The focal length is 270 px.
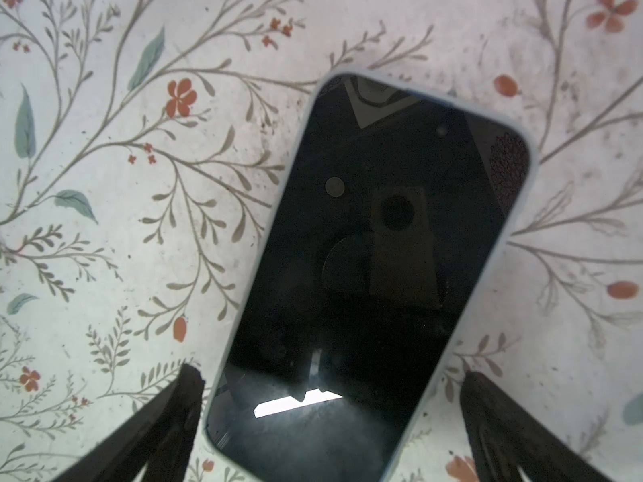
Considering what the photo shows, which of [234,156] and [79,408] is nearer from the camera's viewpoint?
[234,156]

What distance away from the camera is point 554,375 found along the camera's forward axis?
88 mm

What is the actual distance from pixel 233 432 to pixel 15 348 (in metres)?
0.136

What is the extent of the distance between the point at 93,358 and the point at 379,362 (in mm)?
142

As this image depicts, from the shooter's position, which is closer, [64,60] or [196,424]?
[196,424]

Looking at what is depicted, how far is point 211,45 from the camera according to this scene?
0.110 m

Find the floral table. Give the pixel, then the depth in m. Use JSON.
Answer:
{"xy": [117, 208], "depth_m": 0.129}

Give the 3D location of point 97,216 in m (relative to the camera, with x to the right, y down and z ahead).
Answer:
(-0.106, -0.011, 0.133)

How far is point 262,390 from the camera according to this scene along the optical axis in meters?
0.110

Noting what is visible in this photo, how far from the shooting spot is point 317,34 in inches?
3.88

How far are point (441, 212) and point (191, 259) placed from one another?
0.340 ft

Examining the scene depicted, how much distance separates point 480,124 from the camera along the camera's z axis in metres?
0.082

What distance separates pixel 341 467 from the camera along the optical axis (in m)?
0.105

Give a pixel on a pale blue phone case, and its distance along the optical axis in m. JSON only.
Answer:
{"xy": [520, 200], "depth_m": 0.082}

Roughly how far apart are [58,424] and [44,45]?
17.9 cm

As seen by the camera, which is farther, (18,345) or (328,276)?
(18,345)

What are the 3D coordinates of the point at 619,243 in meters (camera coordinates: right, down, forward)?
(0.093, 0.001, 0.080)

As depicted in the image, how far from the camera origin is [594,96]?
0.078 meters

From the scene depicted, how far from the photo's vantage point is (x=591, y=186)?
80 mm
